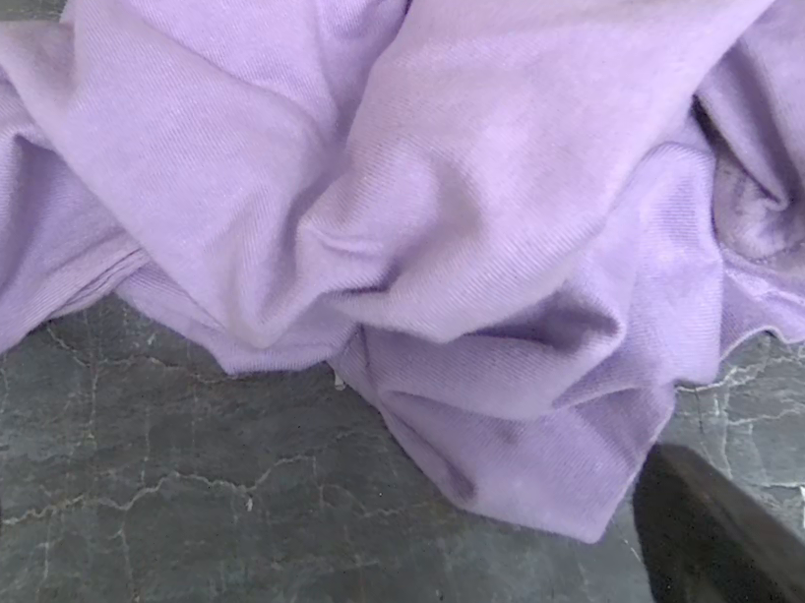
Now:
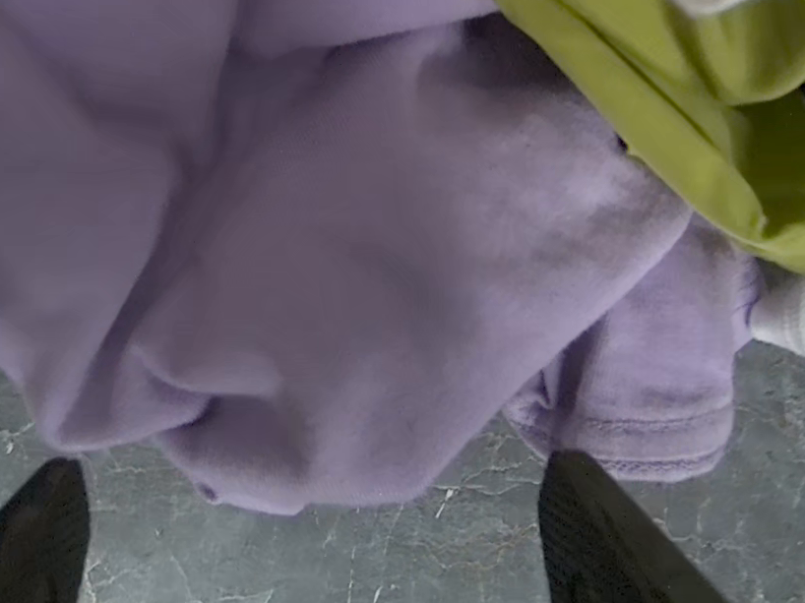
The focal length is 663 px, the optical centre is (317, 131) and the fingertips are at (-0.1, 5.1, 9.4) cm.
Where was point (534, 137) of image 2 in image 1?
out of view
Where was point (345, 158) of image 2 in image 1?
[426, 18]
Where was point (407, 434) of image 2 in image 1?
[568, 157]
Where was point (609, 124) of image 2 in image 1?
out of view
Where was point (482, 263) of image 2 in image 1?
[570, 14]
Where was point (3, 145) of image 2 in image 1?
[169, 106]
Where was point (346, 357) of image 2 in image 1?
[479, 115]
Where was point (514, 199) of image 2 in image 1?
out of view
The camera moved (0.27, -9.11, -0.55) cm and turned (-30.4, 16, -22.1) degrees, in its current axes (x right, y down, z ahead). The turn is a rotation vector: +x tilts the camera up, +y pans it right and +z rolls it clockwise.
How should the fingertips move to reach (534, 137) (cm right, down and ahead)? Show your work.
Match in image 1: out of view, so can't triangulate
Depth ≈ 12.6 cm
Right of the camera = (x − centre x) × depth ÷ focal length = (534 − 317) × 12.6 ÷ 663 = 4.1 cm
Down from the camera = (y − centre y) × depth ÷ focal length = (137 − 131) × 12.6 ÷ 663 = 0.1 cm
From the fingertips = (right, down, depth) − fingertips = (4.1, 0.1, 12.6) − (-0.1, 5.1, 9.4) = (4.2, -5.0, 3.2) cm
Would the fingertips close on that exact spot? no
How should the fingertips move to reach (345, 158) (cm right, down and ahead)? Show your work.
Match in image 1: (426, 18)
Lens distortion: small
Without the rotation = (426, 18) rotated by (30.4, -16, 22.1) degrees = (367, -381)
Disparity in y = -381 − 158 = -539 px
Pixels from centre = -381 − 131 = -512 px
Depth = (focal length × move down − pixels from centre × move ahead) ÷ disparity = (663 × (-9.11) − (-512) × (-0.55)) ÷ (-539) = (-6039.93 − 281.6) ÷ (-539) = -6321.53 ÷ (-539) = 11.7 cm
Right of the camera = (x − centre x) × depth ÷ focal length = (345 − 317) × 11.7 ÷ 663 = 0.5 cm
Down from the camera = (y − centre y) × depth ÷ focal length = (158 − 131) × 11.7 ÷ 663 = 0.5 cm
From the fingertips = (right, down, depth) − fingertips = (0.5, 0.5, 11.7) − (-0.1, 5.1, 9.4) = (0.6, -4.6, 2.3) cm
Would the fingertips close on that exact spot? no
